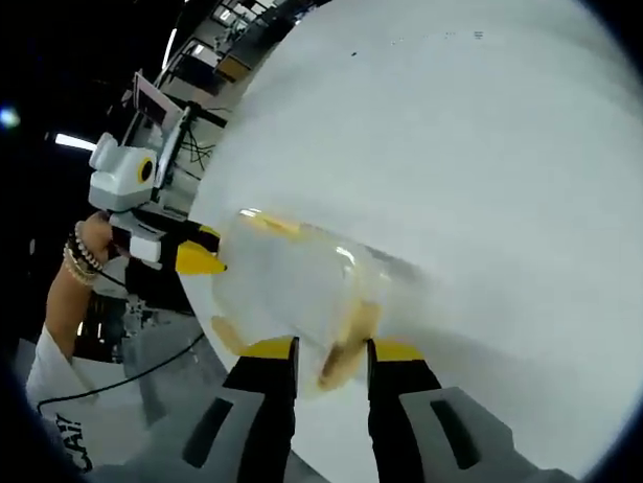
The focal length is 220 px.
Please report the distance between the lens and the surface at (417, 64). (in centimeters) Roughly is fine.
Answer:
19 cm.
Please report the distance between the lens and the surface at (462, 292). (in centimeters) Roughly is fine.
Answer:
13 cm.
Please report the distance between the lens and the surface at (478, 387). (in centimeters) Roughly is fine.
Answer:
10 cm.
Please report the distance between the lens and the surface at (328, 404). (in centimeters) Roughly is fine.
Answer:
18 cm.
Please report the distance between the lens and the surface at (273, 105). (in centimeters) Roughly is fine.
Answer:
40 cm.
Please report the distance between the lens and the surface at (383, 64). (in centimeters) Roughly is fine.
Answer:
23 cm.
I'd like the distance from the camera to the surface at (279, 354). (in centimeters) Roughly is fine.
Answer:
9 cm.
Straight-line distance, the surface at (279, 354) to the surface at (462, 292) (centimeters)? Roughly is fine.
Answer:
13 cm.
